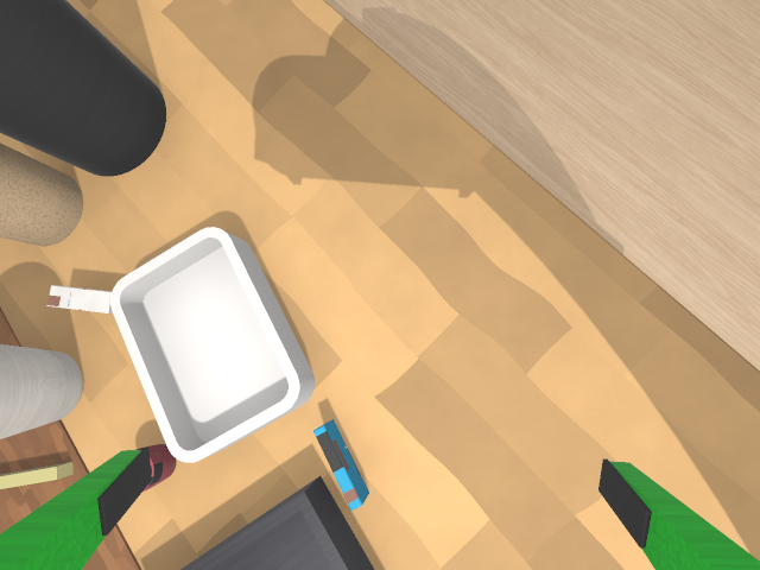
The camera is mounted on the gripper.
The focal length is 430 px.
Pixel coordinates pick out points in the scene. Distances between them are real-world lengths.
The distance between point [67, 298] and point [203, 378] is 5 in.
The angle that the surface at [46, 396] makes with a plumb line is 7°.
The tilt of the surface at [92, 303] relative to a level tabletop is 0°.
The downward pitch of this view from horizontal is 78°.
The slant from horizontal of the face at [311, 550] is 0°.
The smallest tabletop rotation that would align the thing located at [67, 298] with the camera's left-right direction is 7°.
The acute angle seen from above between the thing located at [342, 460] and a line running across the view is 61°.
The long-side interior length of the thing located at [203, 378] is 5 in.
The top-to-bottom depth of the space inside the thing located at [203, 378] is 1 in.
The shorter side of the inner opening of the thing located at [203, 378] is 4 in.
